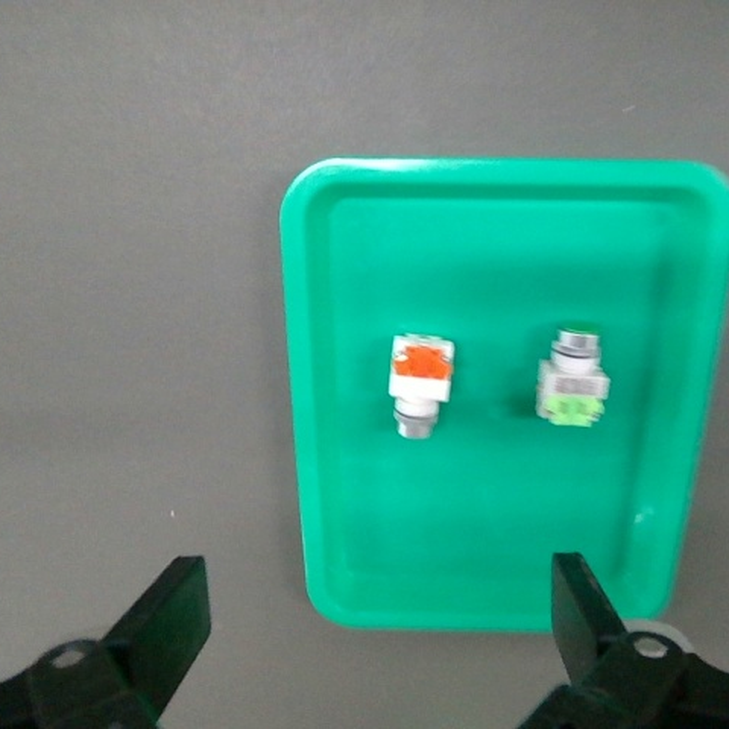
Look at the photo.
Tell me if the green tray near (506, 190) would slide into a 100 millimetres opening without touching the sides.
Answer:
No.
